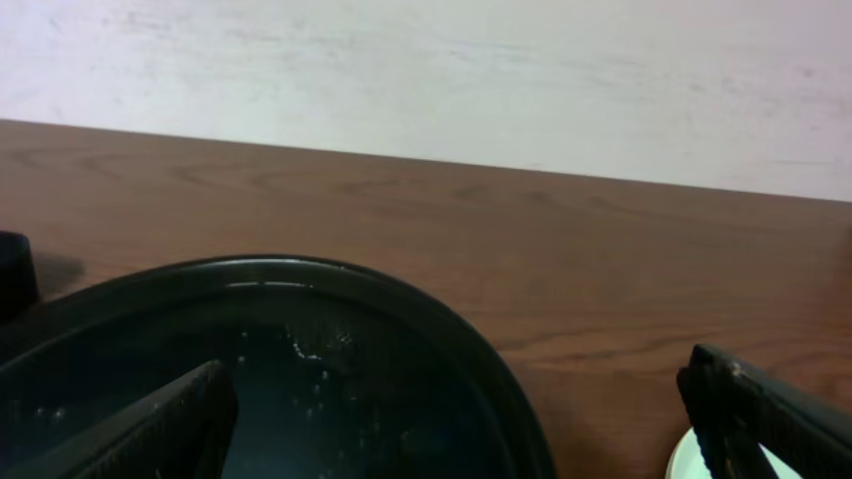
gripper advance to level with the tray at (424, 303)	21.2cm
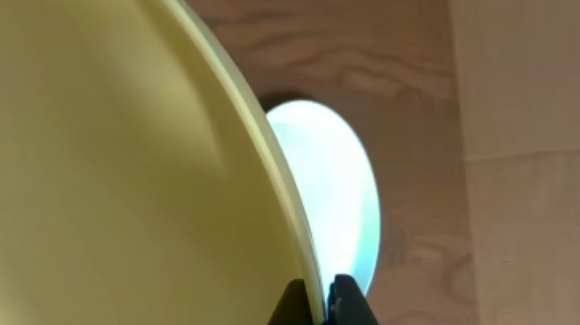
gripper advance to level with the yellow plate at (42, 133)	3.7cm
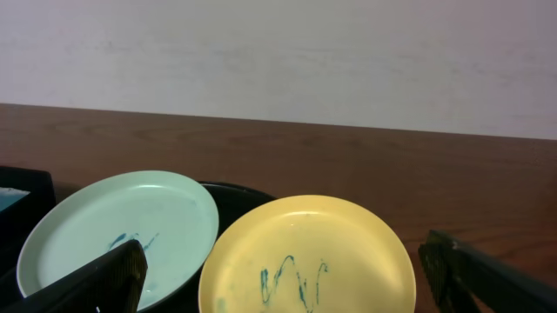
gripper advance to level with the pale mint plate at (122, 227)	17.9cm
